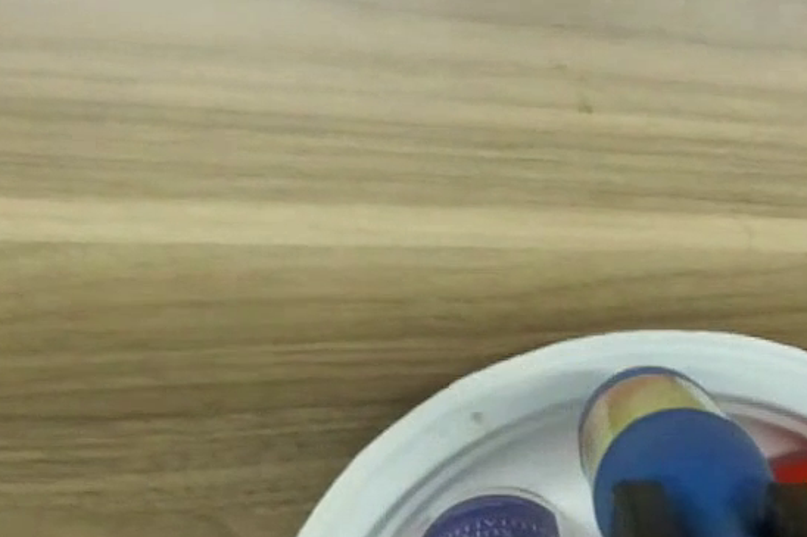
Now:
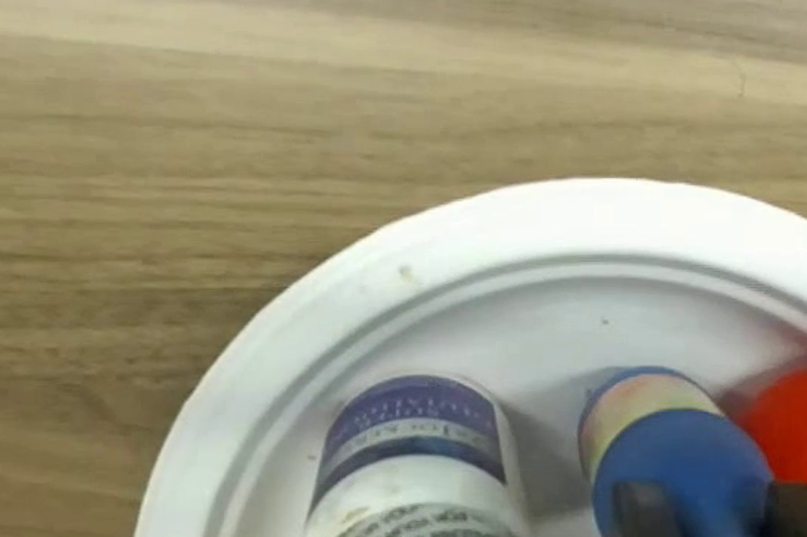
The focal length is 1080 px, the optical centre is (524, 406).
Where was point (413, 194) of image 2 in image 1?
[479, 345]
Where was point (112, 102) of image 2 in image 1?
[230, 288]
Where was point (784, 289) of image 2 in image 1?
[789, 408]
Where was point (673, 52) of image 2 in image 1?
[690, 216]
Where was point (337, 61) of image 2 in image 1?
[412, 243]
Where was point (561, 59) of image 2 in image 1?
[597, 228]
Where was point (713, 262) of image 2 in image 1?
[734, 393]
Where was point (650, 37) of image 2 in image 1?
[670, 206]
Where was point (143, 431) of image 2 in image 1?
out of view
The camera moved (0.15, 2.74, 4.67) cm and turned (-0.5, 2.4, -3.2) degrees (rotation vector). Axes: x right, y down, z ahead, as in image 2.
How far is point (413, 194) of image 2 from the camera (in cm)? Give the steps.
In image 1: (479, 345)
Lens distortion: small
Corrected for the turn = (479, 345) rotated by (0.5, -2.4, 3.2) degrees = (437, 332)
Shift in y = 332 − 194 = 138 px
Pixels from centre = 332 − 406 = -74 px
Depth = (focal length × move down − pixels from centre × move ahead) ÷ shift = (1080 × 2.74 − (-74) × 4.67) ÷ 138 = (2959.2 − (-345.58)) ÷ 138 = 3304.78 ÷ 138 = 23.9 cm
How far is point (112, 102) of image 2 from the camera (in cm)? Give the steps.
In image 1: (230, 288)
Lens distortion: small
Corrected for the turn = (230, 288) rotated by (0.5, -2.4, 3.2) degrees = (188, 259)
Shift in y = 259 − 102 = 157 px
Pixels from centre = 259 − 406 = -147 px
Depth = (focal length × move down − pixels from centre × move ahead) ÷ shift = (1080 × 2.74 − (-147) × 4.67) ÷ 157 = (2959.2 − (-686.49)) ÷ 157 = 3645.69 ÷ 157 = 23.2 cm
